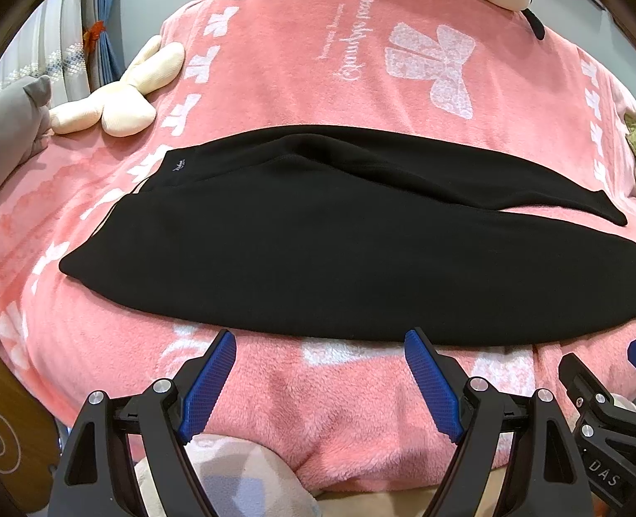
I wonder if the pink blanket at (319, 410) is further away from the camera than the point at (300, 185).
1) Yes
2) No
2
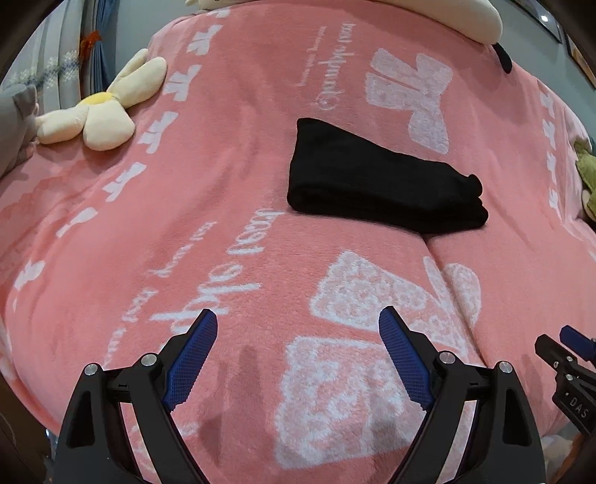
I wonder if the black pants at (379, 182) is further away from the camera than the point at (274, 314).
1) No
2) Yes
2
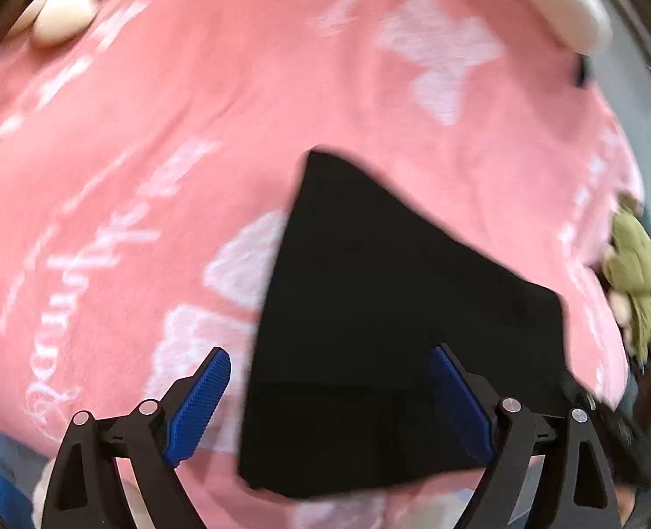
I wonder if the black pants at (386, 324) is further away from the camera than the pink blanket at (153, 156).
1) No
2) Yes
1
